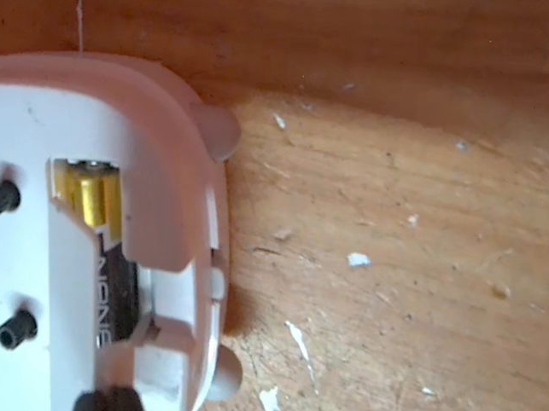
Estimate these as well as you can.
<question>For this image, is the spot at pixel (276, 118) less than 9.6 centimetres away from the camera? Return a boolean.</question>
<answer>false</answer>
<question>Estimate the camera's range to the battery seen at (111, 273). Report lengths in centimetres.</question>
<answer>I'd estimate 11.5 centimetres.</answer>
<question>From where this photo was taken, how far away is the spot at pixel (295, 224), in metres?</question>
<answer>Depth: 0.157 metres.</answer>
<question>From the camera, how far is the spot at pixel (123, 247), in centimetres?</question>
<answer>Approximately 11.5 centimetres.</answer>
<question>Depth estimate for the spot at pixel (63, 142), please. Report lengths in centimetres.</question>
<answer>It's about 11.0 centimetres away.</answer>
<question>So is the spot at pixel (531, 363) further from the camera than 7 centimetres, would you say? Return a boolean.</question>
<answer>true</answer>
